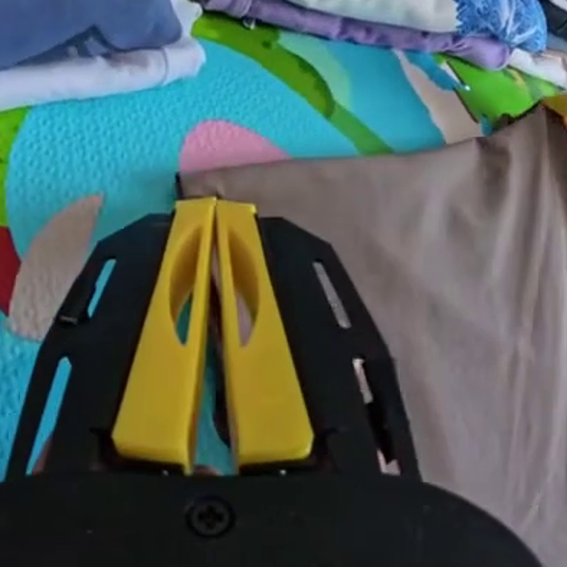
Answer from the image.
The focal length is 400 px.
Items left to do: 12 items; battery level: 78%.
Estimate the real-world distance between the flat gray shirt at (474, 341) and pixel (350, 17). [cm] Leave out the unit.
29.2

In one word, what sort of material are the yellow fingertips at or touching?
Fabric

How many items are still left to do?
There are 12 items left to do.

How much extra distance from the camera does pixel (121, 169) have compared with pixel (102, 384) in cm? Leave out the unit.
14.5

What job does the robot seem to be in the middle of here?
It seems to be folding laundry.

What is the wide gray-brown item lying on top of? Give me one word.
Mat

